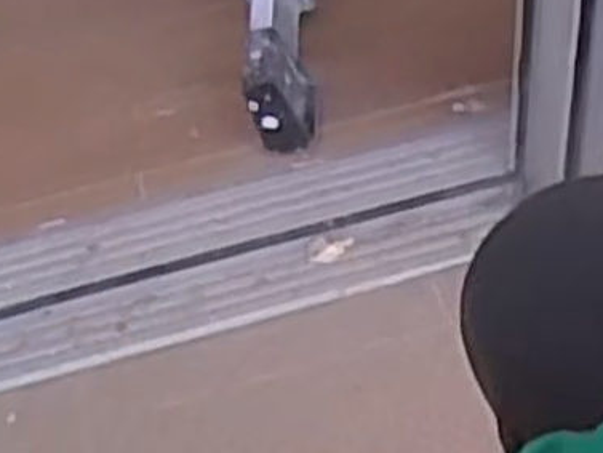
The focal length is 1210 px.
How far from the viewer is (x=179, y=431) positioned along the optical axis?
94.8 centimetres

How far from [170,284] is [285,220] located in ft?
0.370

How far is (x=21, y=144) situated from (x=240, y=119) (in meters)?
0.222

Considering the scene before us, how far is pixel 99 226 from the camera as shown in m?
1.044

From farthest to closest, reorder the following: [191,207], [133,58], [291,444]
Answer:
1. [133,58]
2. [191,207]
3. [291,444]

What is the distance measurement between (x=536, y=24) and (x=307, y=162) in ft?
0.815

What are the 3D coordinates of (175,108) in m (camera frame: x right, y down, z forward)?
(-0.120, -0.113, 1.146)

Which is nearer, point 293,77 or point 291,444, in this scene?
point 291,444

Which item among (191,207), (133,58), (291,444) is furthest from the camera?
(133,58)

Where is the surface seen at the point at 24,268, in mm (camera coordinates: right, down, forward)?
(-236, 35, 1029)

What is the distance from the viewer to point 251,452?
0.922 meters

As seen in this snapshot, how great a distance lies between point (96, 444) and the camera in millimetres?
951

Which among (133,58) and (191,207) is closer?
(191,207)

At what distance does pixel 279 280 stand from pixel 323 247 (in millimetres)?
48

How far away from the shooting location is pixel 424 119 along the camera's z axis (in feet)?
3.596

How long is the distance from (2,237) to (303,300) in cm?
26.9

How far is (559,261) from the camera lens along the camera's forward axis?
48.2cm

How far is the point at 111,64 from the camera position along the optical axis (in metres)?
1.212

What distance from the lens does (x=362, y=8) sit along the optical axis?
1.249 metres

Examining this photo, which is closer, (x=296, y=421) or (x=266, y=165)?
(x=296, y=421)

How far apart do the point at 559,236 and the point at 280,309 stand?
1.892ft

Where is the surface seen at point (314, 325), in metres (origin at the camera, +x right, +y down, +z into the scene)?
(0.011, 0.084, 1.025)

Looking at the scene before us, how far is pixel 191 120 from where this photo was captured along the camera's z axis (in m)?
1.126
